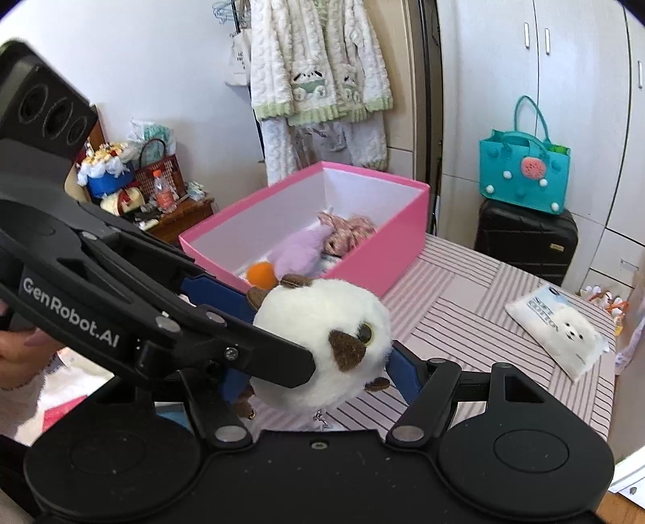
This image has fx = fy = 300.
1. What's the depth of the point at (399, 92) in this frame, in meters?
about 1.055 meters
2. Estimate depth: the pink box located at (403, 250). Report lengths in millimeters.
about 386 millimeters
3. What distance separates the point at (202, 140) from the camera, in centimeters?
about 132.4 centimeters
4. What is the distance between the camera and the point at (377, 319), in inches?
about 5.2 inches
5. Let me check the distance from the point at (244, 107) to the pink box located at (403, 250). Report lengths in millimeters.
about 1420 millimeters
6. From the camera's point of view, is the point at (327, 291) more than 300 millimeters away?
no
